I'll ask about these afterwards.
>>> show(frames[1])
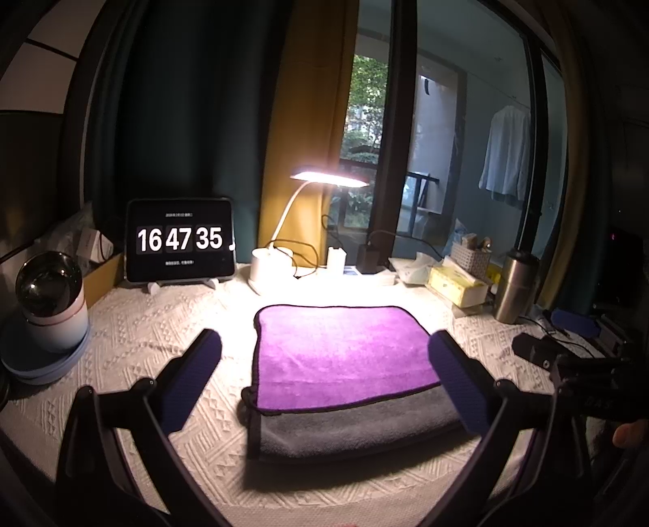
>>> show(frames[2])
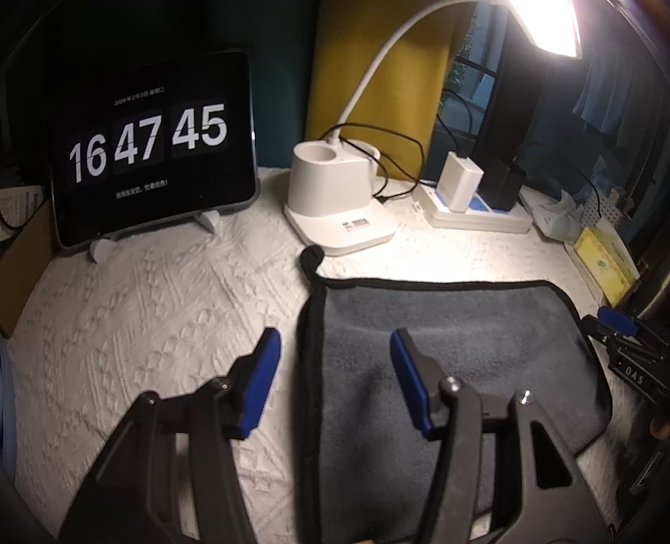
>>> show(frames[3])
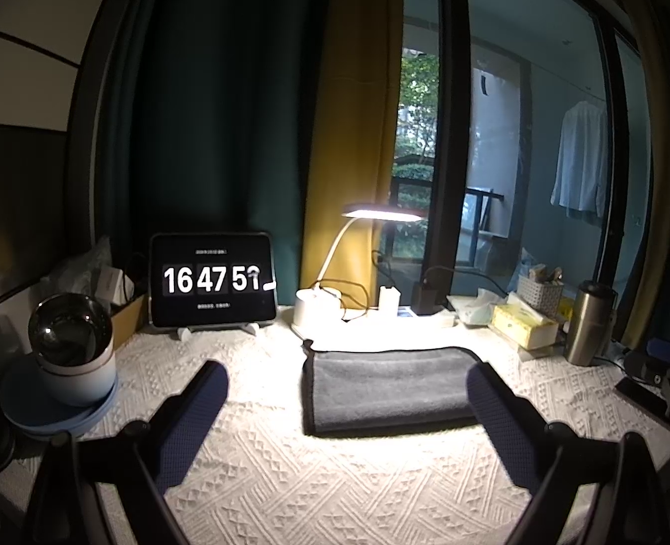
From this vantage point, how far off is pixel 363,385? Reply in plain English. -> Estimated at 41.1 centimeters.
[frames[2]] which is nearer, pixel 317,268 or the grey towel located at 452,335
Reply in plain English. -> It looks like the grey towel located at 452,335 is nearer.
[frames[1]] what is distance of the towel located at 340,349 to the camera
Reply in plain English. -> 36.0 centimeters from the camera.
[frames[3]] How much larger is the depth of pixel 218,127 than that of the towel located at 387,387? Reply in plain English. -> Roughly 12.1 centimeters farther from the camera.
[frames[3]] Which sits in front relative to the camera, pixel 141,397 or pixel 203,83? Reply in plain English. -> That's pixel 141,397.
